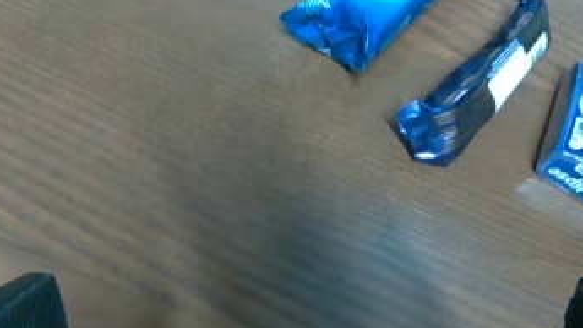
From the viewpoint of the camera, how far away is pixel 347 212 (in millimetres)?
241

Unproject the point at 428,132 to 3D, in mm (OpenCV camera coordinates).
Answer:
(62, -14, 248)

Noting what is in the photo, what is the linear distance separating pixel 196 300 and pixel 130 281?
2.5cm

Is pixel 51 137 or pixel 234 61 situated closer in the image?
pixel 51 137

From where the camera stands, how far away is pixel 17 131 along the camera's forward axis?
0.749 feet

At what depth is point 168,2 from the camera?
28.2cm

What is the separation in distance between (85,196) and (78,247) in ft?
0.069

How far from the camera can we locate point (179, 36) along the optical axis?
272 mm

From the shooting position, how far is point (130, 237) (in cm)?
21.6

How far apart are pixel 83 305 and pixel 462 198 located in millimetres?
167

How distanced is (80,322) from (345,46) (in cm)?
16.4

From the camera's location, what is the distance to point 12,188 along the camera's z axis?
21.6cm

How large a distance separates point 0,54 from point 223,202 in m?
0.121

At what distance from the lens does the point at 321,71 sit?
280 millimetres

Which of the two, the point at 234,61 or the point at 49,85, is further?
the point at 234,61

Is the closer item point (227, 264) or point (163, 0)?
point (227, 264)

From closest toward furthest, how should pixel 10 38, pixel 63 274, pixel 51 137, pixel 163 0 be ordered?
pixel 63 274, pixel 51 137, pixel 10 38, pixel 163 0

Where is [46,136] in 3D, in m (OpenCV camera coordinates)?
(-0.101, -0.012, 0.230)

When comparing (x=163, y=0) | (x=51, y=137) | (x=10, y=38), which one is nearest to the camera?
(x=51, y=137)

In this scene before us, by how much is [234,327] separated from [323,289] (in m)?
0.038

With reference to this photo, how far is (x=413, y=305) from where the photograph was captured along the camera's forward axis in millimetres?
226

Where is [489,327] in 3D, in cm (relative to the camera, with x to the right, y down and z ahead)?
(8.1, 6.6, 22.8)

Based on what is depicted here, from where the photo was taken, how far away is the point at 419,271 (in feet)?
0.768
